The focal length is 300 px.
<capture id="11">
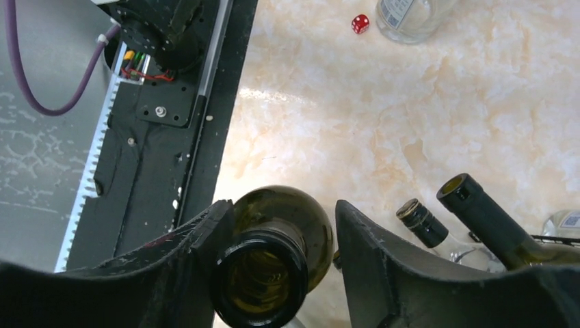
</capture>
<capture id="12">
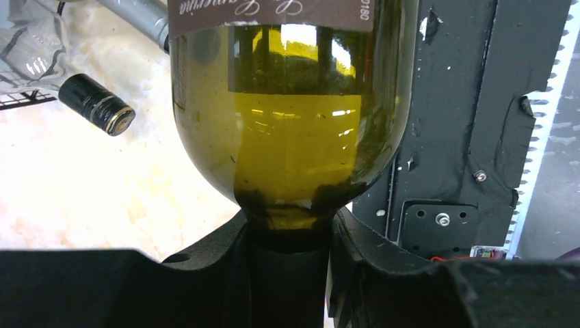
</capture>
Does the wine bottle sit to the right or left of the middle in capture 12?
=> left
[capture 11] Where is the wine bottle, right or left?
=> right
